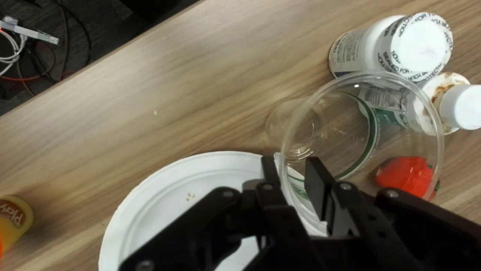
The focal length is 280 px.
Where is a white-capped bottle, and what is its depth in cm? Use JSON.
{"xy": [403, 46], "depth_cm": 16.2}
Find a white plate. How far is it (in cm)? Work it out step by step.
Position in the image: (167, 193)
Opposite edges: (102, 243), (243, 152)
Apparent size = √((243 − 102)² + (243 − 152)²) = 168 px
Physical size ≈ 14.2 cm
Depth = focal length × physical size ÷ apparent size = 280 × 14.2 ÷ 168 = 23.7 cm
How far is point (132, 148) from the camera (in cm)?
24.2
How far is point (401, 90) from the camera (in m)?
0.190
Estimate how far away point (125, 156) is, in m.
0.243
